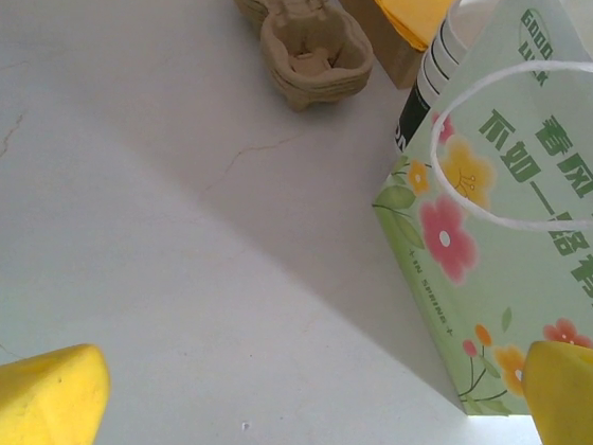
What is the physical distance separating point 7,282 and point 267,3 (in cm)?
34.9

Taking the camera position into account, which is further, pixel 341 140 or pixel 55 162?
pixel 341 140

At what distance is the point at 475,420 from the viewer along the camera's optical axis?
13.75 inches

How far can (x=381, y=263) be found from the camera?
39.5cm

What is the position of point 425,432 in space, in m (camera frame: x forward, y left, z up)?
(0.339, -0.105, -0.171)

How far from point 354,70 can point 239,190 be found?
16.2 centimetres

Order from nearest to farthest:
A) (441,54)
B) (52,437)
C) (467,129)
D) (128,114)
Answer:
1. (52,437)
2. (467,129)
3. (441,54)
4. (128,114)

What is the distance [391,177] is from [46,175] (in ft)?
1.025

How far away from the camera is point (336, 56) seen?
44.2cm

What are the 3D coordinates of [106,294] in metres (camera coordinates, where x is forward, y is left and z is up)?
(0.347, 0.156, -0.059)

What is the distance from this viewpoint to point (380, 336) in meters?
0.366

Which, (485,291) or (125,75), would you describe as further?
(125,75)

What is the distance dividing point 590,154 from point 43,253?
38.9cm

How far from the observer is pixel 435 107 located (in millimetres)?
282

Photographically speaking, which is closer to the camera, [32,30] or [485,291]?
[485,291]

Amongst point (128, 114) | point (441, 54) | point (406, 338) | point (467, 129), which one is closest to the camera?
point (467, 129)

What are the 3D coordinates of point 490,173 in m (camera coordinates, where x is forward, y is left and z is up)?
(0.249, -0.118, 0.030)

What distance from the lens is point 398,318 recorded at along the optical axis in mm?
376

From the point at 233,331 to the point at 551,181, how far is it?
257 millimetres

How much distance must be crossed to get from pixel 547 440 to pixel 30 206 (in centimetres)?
40.5

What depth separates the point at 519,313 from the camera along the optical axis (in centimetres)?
25.5

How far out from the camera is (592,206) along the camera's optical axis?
0.620ft

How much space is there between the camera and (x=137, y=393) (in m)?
0.321
